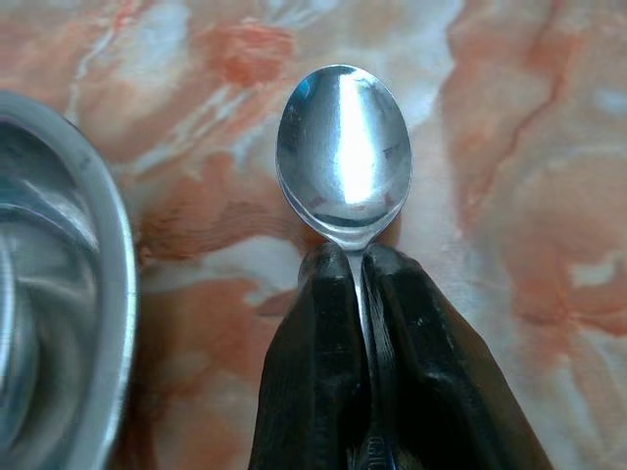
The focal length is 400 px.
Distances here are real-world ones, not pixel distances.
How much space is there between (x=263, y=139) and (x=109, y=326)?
0.315 feet

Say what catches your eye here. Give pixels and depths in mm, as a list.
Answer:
- steel spoon (342, 156): 116 mm

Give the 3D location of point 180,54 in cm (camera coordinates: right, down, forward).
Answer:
(-6.2, -8.5, 18.8)

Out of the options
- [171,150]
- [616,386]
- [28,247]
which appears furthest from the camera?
[171,150]

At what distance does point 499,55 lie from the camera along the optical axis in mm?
162

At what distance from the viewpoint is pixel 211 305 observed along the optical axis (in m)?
0.13

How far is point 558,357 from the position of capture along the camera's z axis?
0.11m

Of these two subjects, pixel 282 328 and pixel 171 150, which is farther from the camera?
pixel 171 150

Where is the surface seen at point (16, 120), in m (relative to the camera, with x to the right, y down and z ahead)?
(-0.084, -0.032, 0.113)

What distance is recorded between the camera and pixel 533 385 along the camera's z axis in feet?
0.35

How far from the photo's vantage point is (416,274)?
0.257ft

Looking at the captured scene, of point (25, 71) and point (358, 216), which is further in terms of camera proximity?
point (25, 71)

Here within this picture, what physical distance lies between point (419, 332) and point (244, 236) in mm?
87

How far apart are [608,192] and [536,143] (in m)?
0.03

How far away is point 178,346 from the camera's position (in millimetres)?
125

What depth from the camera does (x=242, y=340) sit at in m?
0.12

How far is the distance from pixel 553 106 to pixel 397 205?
3.28 inches

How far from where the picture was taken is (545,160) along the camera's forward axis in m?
0.14
